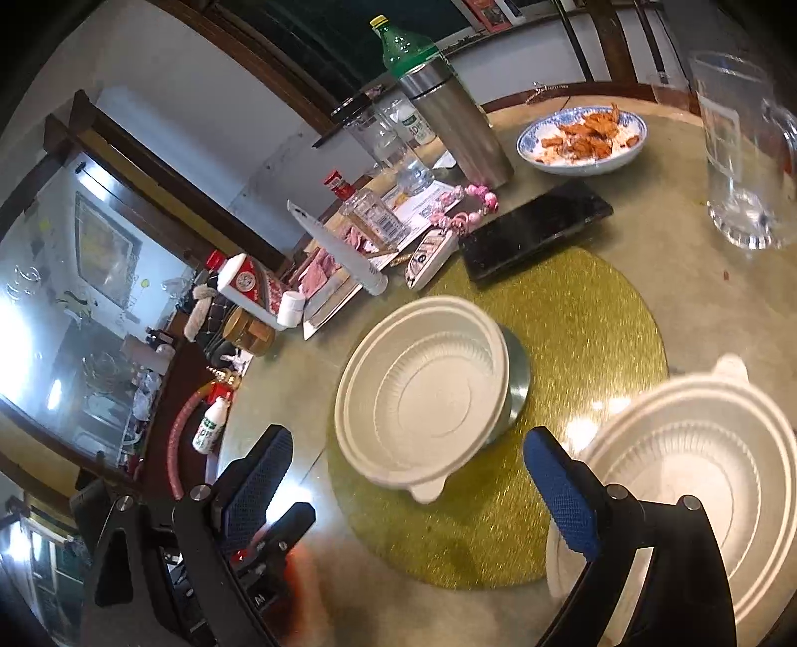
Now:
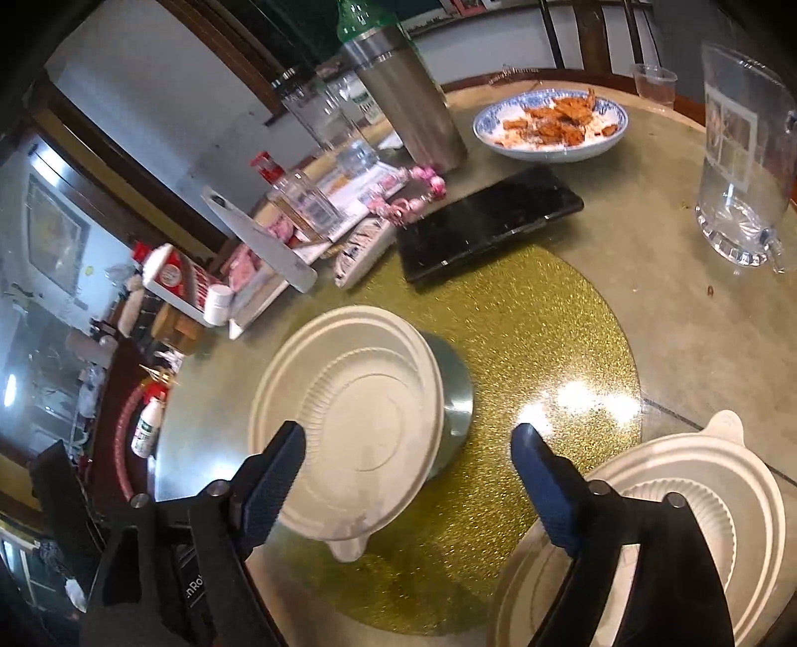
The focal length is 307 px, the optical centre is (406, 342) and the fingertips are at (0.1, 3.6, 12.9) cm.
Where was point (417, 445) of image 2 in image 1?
[483, 412]
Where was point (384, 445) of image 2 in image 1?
[454, 415]
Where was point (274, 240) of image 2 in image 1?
[351, 248]
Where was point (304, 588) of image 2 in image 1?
[368, 552]
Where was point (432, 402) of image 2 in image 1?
[499, 373]
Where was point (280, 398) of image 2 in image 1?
[362, 380]
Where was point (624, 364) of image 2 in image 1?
[652, 340]
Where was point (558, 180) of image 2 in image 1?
[591, 190]
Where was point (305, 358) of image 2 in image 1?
[386, 345]
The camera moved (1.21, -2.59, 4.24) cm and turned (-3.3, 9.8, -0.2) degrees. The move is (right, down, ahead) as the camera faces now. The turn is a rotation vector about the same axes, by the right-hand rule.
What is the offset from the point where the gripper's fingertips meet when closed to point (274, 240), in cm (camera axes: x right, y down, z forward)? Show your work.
Match in image 1: (351, 248)
Lens distortion: too large to triangulate
Depth by eye ≈ 27.4 cm
Right of the camera ≈ -13.2 cm
Down from the camera ≈ -10.2 cm
Offset = (right, down, depth) − fingertips = (-13.2, -10.2, 27.4) − (0.1, 3.6, 12.9) = (-13.3, -13.8, 14.5) cm
Is that point where the fingertips would close? no
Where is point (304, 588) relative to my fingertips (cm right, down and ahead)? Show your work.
Match in image 1: (368, 552)
Lens distortion: too large to triangulate
Depth by eye ≈ 19.8 cm
Right of the camera ≈ -9.2 cm
Down from the camera ≈ 22.1 cm
Offset = (right, down, depth) − fingertips = (-9.2, 22.1, 19.8) − (0.1, 3.6, 12.9) = (-9.3, 18.5, 6.9) cm
Is that point where the fingertips would close? no
